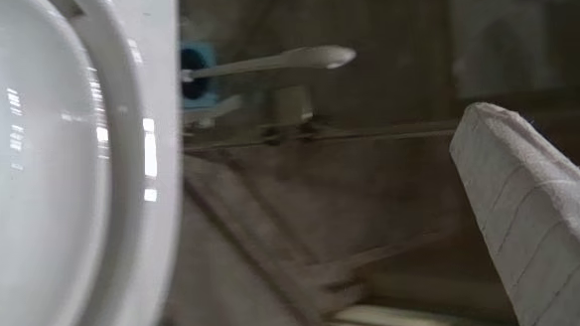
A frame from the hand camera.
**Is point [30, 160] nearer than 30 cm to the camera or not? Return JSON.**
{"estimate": false}

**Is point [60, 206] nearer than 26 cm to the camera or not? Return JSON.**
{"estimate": false}

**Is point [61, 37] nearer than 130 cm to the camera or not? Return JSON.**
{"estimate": true}

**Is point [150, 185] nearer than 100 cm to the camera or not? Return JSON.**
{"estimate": true}

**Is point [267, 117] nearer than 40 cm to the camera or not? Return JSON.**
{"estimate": false}

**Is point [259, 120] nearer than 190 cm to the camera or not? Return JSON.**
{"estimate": true}

